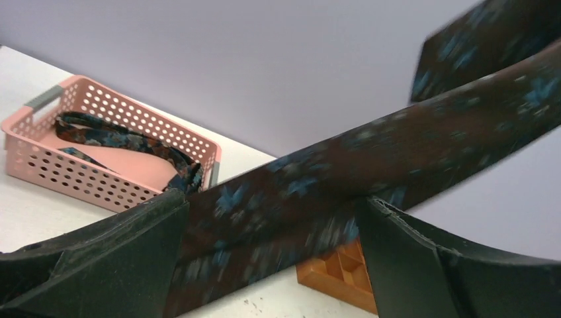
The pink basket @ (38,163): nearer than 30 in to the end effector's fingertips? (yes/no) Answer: Yes
